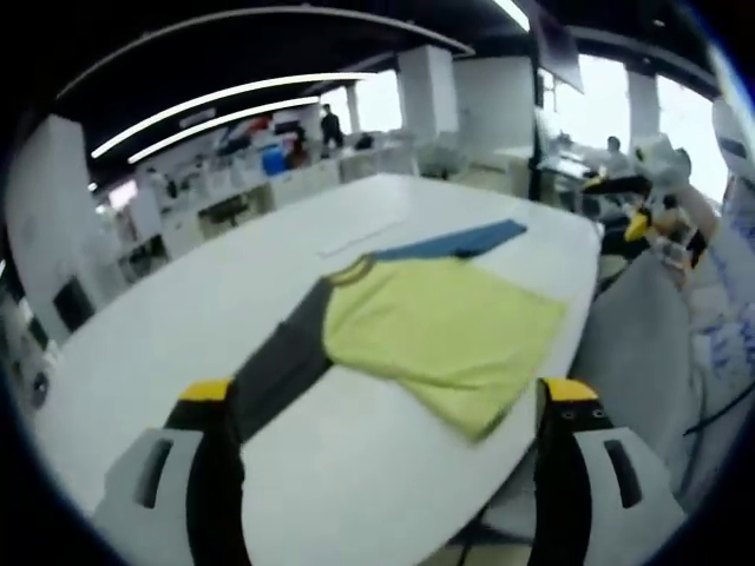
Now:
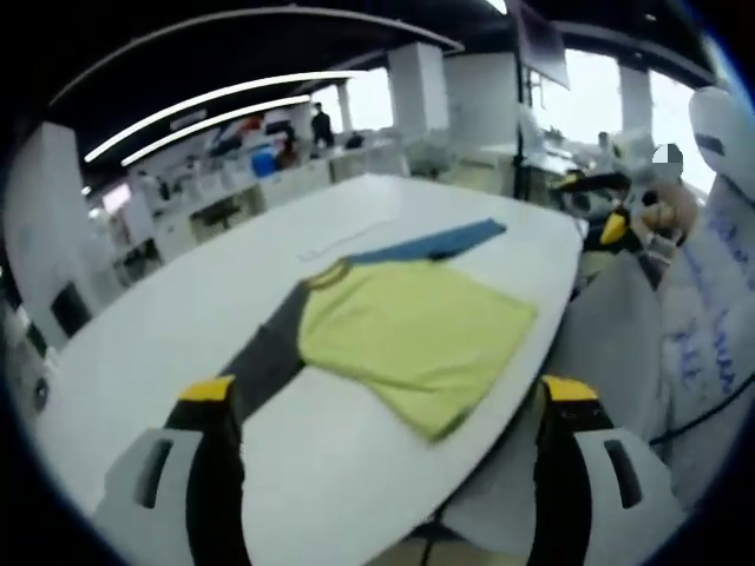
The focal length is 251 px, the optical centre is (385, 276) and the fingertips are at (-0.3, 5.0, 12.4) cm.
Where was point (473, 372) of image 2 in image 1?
[510, 369]
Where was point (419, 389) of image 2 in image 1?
[460, 387]
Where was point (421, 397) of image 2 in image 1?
[463, 396]
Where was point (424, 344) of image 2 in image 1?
[458, 342]
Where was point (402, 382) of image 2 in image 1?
[441, 380]
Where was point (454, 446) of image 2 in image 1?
[495, 444]
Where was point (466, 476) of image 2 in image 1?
[508, 476]
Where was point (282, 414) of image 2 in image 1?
[309, 416]
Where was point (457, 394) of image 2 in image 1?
[497, 392]
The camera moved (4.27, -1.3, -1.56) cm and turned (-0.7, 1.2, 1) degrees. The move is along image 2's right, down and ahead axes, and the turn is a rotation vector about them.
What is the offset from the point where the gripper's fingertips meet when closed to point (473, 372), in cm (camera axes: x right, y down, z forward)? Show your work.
Match in image 1: (510, 369)
Lens distortion: too large to triangulate
Depth by eye ≈ 31.9 cm
Right of the camera ≈ 12.3 cm
Down from the camera ≈ 13.4 cm
From the fingertips = (right, down, depth) - fingertips = (12.3, 13.4, 31.9) - (-0.3, 5.0, 12.4) = (12.6, 8.4, 19.5) cm
Between the fingers? no
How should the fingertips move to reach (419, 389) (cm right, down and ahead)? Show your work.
Match in image 1: (460, 387)
Lens distortion: too large to triangulate
Depth by eye ≈ 30.5 cm
Right of the camera ≈ 4.4 cm
Down from the camera ≈ 14.9 cm
From the fingertips = (right, down, depth) - fingertips = (4.4, 14.9, 30.5) - (-0.3, 5.0, 12.4) = (4.7, 9.9, 18.1) cm
Between the fingers? no
